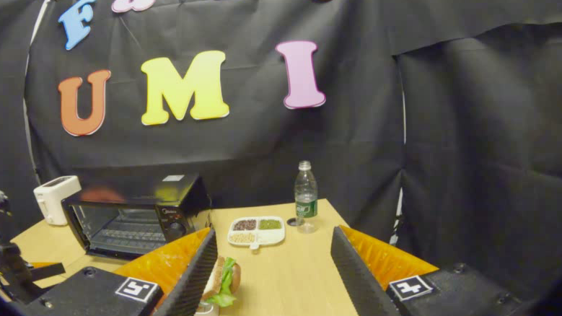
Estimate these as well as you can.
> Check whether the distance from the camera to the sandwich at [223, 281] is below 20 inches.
yes
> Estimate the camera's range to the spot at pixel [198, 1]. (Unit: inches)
The spot at pixel [198, 1] sits about 28.5 inches away.
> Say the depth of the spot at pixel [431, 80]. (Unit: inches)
I'd estimate 26.3 inches.
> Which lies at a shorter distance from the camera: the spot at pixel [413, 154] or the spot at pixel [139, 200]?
I'd say the spot at pixel [139, 200].
